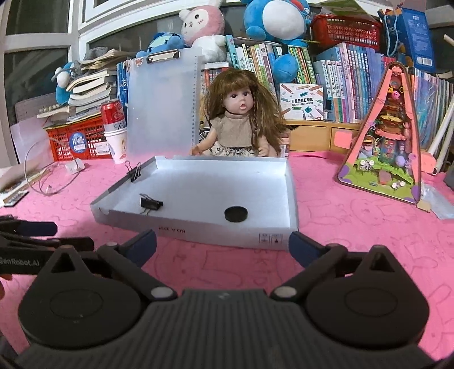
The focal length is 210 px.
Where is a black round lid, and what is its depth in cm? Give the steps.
Pixel: (235, 213)
Edge pixels: (224, 214), (247, 214)
Apparent span = 247 − 224 = 23 px
True span ≈ 3.4 cm
Distance from the camera = focal length × true span / apparent span = 210 × 3.4 / 23 = 31.0 cm
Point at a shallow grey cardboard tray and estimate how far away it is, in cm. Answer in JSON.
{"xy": [199, 233], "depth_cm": 25.1}
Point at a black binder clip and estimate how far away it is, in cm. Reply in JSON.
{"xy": [151, 203], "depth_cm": 32.6}
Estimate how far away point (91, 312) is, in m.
0.041
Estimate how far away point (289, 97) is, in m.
0.505
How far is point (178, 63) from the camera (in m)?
0.496
